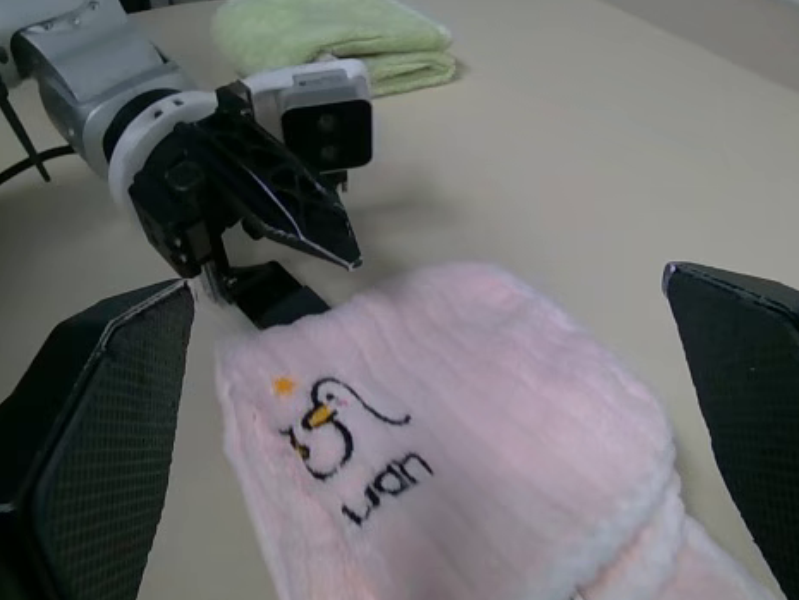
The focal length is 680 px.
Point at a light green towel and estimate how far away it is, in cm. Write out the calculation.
Position in the image: (280, 26)
Edges: (215, 15), (446, 51)
Size in pixels = √((446 − 215)² + (51 − 15)²) = 234 px
Actual size ≈ 17.5 cm
Depth = focal length × actual size / size in pixels = 680 × 17.5 / 234 = 50.9 cm
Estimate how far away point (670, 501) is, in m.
0.222
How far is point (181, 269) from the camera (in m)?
0.266
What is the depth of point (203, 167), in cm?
24.3
